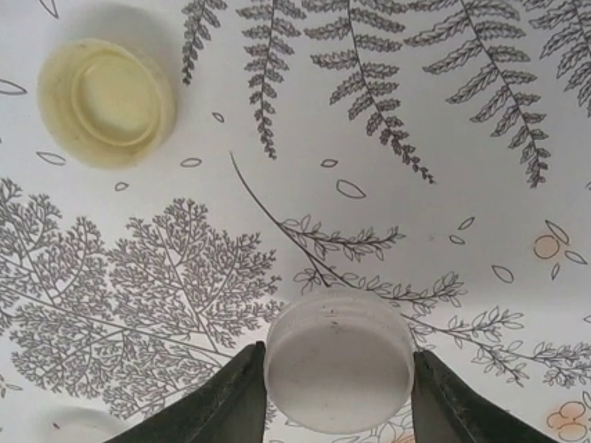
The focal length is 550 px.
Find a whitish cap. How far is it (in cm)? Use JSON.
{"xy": [339, 357], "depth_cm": 13.4}
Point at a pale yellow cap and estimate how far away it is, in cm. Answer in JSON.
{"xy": [108, 97], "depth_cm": 13.9}
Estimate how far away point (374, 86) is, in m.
0.137
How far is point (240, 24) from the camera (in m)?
0.131
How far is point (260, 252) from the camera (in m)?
0.159
